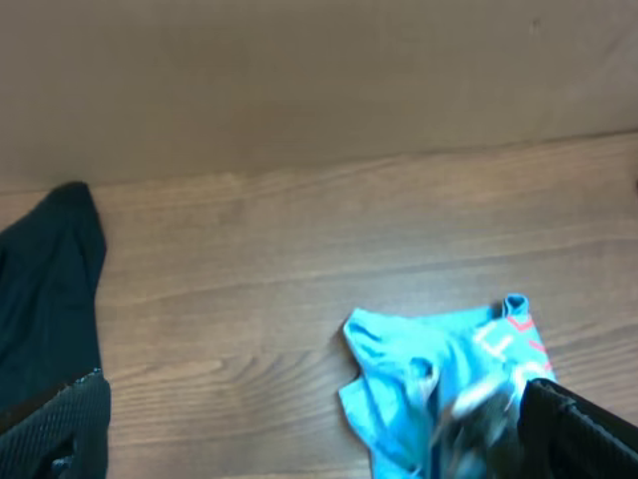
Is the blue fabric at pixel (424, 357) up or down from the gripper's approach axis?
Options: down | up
down
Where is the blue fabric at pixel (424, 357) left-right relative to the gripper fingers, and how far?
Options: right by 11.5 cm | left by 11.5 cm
right by 11.5 cm
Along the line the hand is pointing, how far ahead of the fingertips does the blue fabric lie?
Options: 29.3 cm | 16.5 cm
29.3 cm
